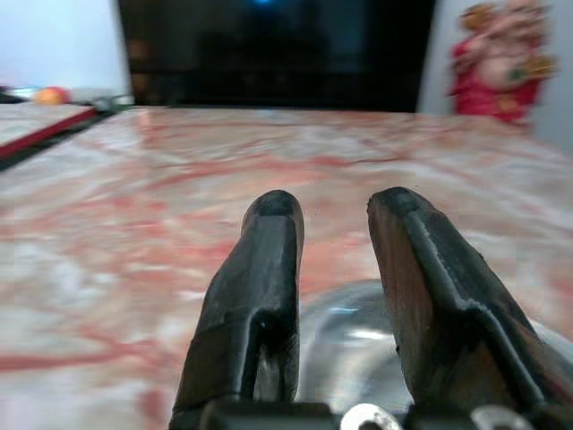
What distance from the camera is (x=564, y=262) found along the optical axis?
12.87 inches

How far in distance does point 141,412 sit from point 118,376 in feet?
0.101

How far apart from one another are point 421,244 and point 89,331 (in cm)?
25.0

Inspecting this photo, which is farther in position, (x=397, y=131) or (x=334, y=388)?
(x=397, y=131)

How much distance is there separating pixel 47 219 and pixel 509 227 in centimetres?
49.4

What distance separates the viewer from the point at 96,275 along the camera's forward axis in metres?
0.296

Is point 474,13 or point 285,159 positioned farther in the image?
point 474,13

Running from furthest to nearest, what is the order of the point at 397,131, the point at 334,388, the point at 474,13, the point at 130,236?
the point at 474,13
the point at 397,131
the point at 130,236
the point at 334,388

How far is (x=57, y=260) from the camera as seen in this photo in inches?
12.30

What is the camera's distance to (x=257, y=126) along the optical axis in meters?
0.784

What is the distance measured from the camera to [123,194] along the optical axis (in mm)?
432

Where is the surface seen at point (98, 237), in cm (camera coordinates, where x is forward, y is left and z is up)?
(34.6, 18.7, -2.3)

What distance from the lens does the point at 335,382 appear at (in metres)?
0.191

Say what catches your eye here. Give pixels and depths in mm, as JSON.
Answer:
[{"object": "bowl", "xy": [345, 344], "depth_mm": 200}]

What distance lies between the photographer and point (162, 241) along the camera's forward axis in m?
0.346

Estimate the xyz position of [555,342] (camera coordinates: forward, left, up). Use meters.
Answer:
(0.185, -0.138, -0.066)

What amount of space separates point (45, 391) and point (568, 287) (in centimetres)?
38.6

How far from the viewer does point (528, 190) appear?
47.2cm
